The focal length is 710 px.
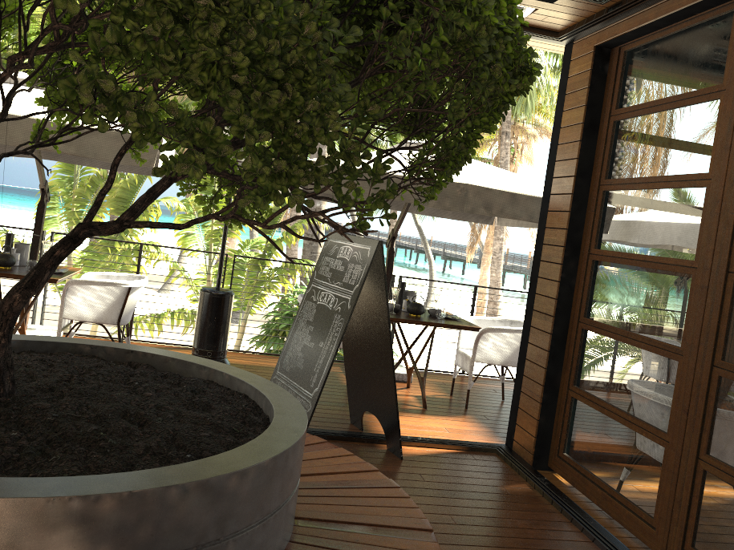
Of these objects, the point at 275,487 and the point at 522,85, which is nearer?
the point at 522,85

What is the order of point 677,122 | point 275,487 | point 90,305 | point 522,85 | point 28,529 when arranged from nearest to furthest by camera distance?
point 28,529, point 522,85, point 275,487, point 677,122, point 90,305

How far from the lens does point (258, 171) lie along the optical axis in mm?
1236

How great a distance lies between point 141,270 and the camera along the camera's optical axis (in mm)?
11285

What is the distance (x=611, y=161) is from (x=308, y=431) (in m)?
2.67

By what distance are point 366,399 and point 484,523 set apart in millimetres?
1415

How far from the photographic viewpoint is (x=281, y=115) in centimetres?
113

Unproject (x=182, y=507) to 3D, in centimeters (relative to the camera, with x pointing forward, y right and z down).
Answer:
(160, -41, 52)

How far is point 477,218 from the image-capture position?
774 cm

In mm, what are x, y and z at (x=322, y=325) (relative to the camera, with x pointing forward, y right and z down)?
(4616, -292, 329)

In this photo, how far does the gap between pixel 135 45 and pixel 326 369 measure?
3520 millimetres

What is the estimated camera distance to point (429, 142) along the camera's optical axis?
5.99 feet

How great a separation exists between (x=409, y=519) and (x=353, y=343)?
105 inches

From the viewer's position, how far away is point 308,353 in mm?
4636

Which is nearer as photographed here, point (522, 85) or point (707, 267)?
point (522, 85)

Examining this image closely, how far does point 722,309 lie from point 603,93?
1.87 meters

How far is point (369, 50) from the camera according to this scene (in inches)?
83.5

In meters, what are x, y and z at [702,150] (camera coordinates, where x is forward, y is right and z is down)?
(3.69, 1.73, -0.65)

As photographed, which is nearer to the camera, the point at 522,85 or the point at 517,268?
the point at 522,85

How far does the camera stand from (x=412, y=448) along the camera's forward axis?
492cm

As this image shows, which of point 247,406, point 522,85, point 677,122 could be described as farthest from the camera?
point 677,122

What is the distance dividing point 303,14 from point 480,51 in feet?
1.66

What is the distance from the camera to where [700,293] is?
3.54 meters
